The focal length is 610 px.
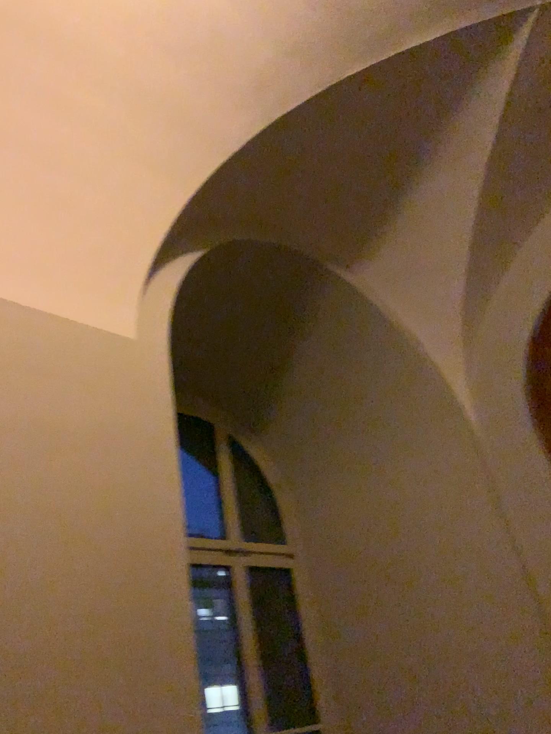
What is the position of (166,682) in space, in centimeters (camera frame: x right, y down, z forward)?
(-30, 91, 173)

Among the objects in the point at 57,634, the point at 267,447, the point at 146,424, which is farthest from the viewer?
the point at 267,447

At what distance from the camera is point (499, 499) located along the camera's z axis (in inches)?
145

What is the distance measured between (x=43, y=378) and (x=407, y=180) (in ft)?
8.37

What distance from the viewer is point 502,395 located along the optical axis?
395 cm

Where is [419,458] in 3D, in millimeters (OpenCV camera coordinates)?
(956, 656, 4031)

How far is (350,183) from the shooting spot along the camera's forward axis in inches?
141

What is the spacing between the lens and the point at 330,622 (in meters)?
4.02

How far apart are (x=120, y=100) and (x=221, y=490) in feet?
8.73

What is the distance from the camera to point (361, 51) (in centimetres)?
288

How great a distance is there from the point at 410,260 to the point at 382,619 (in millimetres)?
2286

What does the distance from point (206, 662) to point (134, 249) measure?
320cm

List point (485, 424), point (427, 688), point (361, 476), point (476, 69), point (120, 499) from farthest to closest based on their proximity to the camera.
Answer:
point (361, 476) → point (485, 424) → point (427, 688) → point (476, 69) → point (120, 499)

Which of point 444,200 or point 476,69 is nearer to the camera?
point 476,69

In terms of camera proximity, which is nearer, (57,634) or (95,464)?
(57,634)

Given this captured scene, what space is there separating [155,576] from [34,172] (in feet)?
4.89

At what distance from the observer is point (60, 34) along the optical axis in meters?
2.24

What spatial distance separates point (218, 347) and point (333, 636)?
2042 millimetres

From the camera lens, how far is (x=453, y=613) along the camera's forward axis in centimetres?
356

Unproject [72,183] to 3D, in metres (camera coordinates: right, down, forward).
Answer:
(-0.77, -0.67, 2.33)

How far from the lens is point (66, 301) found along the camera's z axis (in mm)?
2197

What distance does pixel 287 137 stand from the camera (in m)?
3.07

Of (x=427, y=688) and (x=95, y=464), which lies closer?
(x=95, y=464)
